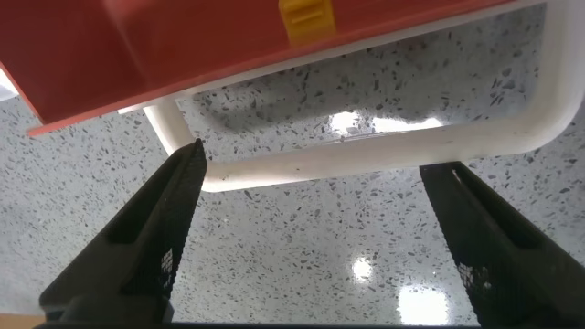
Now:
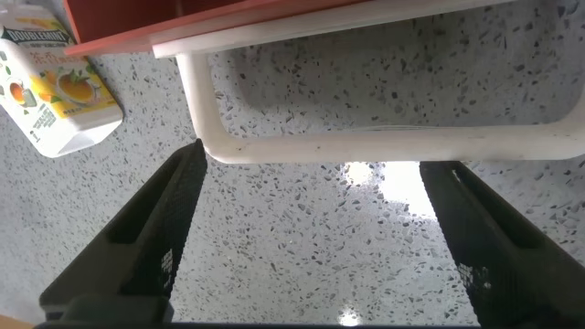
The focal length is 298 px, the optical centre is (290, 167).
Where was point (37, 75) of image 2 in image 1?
out of view
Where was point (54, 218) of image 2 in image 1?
[10, 199]
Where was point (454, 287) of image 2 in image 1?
hidden
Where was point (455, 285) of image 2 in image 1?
hidden
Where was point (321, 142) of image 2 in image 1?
moved
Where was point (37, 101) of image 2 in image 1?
out of view
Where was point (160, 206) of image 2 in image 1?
on the gripper
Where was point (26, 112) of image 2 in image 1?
out of view
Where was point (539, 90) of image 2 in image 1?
out of view
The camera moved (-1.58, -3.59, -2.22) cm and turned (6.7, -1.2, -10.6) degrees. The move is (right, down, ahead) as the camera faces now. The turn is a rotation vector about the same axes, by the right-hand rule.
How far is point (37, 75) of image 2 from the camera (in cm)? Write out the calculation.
Same point in image 1: out of view, so can't triangulate
Depth ≈ 16.2 cm
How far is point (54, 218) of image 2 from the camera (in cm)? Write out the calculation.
Same point in image 1: (10, 199)
Lens distortion: small
Without the rotation = (10, 199) rotated by (-6.7, 1.2, 10.6) degrees = (15, 182)
Disparity in x = 15 - 54 = -39 px
Pixels from centre = 15 - 290 = -275 px
Depth = (focal length * move right - pixels from centre * move ahead) / disparity = (298 * (-1.58) - (-275) * (-2.22)) / (-39) = (-470.84 - 610.5) / (-39) = -1081.34 / (-39) = 27.7 cm
